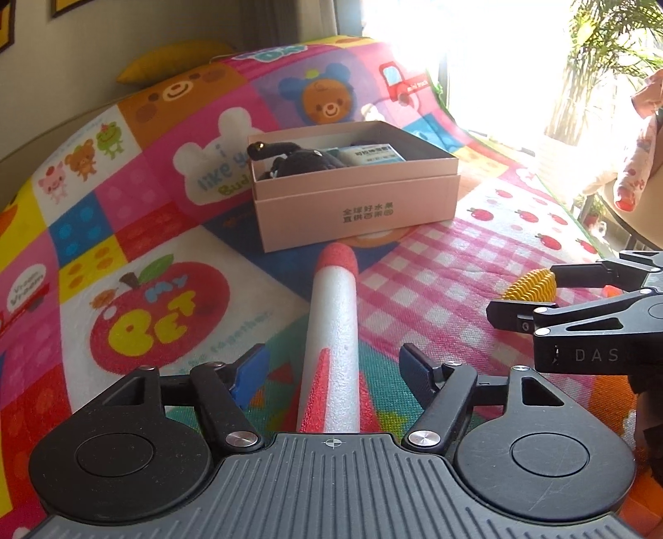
Q1. Distance of the spot at (310, 189) from the lens in millimetres? Just the number.
A1. 248

Q2. Out of the spot at (197, 23) and the spot at (115, 219), which is closer in?
A2. spot at (115, 219)

Q3. In this picture, how far from the camera is the spot at (75, 233) in millimetres? Just the number.
A3. 324

Q4. Can you see whether the spot at (325, 299) or the spot at (366, 428) is farther from the camera?
A4. spot at (325, 299)

Q5. I'd like the distance from the camera to the spot at (206, 351). Report lengths in millimetres. Just the number.
A5. 190

Q6. Length of the straight line joining the spot at (197, 23) and the spot at (366, 428) in millimetres? Just the number.
A6. 1356

